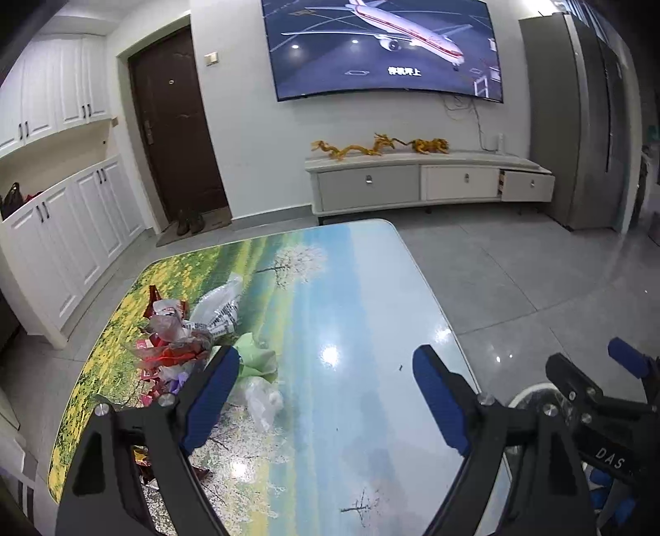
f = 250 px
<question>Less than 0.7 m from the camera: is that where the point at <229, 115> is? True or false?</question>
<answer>False.</answer>
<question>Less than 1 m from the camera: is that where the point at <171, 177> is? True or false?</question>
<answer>False.</answer>
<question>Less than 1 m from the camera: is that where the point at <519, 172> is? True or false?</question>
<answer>False.</answer>
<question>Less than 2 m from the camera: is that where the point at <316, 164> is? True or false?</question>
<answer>True.</answer>
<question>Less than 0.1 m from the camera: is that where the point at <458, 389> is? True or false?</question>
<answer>True.</answer>
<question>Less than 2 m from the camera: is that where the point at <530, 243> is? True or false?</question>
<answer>True.</answer>
